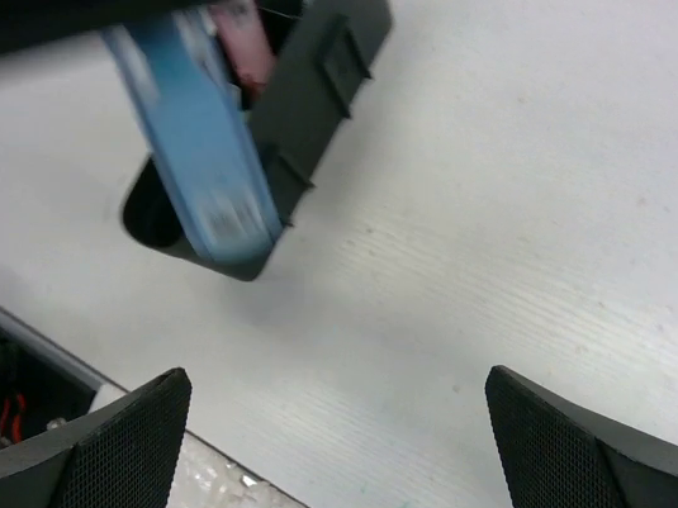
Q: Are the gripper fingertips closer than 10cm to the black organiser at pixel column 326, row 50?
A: no
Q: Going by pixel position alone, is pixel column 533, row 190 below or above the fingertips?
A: above
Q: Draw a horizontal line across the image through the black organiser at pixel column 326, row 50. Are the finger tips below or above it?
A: below
